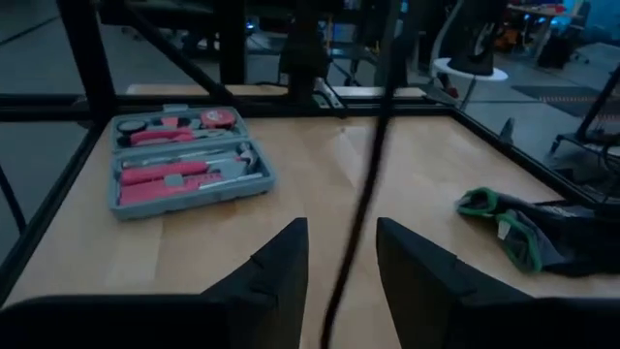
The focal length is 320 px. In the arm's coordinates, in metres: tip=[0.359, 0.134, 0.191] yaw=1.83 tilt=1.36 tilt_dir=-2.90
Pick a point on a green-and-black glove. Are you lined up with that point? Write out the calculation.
Green-and-black glove: pixel (524, 233)
Spot straight below the gripper: below the picture
Offset right in the picture ≈ 0.250 m
Offset up in the picture ≈ 0.190 m
Picture right, in the arm's axes = (cos(yaw), sin(yaw)) = (cos(1.83), sin(1.83)) = (-0.256, 0.967)
Picture up, in the arm's axes = (-sin(yaw), cos(yaw)) = (-0.967, -0.256)
Move = offset right * picture right + offset up * picture up = 0.250 * (-0.256, 0.967) + 0.190 * (-0.967, -0.256) = (-0.248, 0.193) m
Target = tip + move = (0.359, 0.134) + (-0.248, 0.193) = (0.111, 0.327) m
Distance to move = sqrt((-0.248)^2 + 0.193^2) = 0.314 m
Lined up (within 0.02 m)? 0.314 >= 0.02, so no
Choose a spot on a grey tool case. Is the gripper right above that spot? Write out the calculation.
Grey tool case: pixel (189, 166)
Spot straight below the gripper: below the picture
Offset right in the picture ≈ -0.171 m
Offset up in the picture ≈ 0.292 m
Picture right, in the arm's axes = (cos(yaw), sin(yaw)) = (cos(1.83), sin(1.83)) = (-0.256, 0.967)
Picture up, in the arm's axes = (-sin(yaw), cos(yaw)) = (-0.967, -0.256)
Move = offset right * picture right + offset up * picture up = -0.171 * (-0.256, 0.967) + 0.292 * (-0.967, -0.256) = (-0.239, -0.240) m
Target = tip + move = (0.359, 0.134) + (-0.239, -0.240) = (0.120, -0.106) m
Distance to move = sqrt((-0.239)^2 + (-0.240)^2) = 0.339 m
Lined up (within 0.02 m)? 0.339 >= 0.02, so no
